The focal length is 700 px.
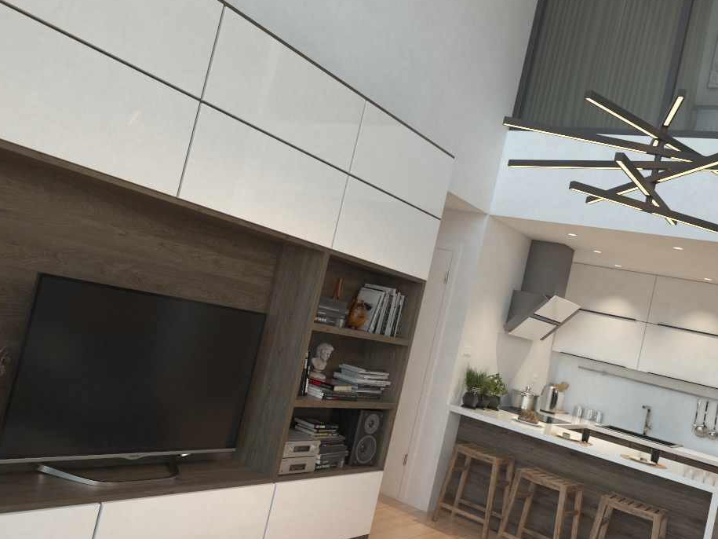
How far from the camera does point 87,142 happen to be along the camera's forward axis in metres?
2.34

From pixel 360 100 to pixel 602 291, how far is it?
4.45 meters

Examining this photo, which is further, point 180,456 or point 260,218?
point 180,456

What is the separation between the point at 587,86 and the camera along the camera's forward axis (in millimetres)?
5363

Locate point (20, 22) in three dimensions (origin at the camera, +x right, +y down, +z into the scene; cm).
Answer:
(-103, -75, 211)

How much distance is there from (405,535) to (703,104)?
11.9 ft

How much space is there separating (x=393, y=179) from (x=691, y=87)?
2548 mm

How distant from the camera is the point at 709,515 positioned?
4.37 metres

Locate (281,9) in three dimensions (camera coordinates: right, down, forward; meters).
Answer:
(-0.38, -1.28, 3.43)

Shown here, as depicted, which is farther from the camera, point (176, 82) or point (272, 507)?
point (272, 507)

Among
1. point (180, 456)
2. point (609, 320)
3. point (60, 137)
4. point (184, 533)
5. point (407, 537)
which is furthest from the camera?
point (609, 320)

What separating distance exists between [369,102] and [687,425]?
4.99 metres

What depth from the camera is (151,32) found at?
97.4 inches

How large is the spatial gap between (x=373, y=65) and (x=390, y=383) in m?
1.91

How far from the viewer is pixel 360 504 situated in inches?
160

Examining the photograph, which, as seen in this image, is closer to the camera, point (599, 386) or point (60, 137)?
point (60, 137)

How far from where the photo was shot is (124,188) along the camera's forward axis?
2.53 meters

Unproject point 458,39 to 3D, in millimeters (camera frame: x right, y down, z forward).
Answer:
(688, -1584, 4808)

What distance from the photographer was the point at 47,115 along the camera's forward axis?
222 cm

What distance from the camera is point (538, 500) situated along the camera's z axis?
5196 mm

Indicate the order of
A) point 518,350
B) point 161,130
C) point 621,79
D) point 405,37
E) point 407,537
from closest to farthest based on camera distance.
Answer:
point 161,130
point 405,37
point 407,537
point 621,79
point 518,350

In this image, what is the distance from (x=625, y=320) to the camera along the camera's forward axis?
6.87 meters

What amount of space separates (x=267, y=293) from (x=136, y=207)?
94 cm
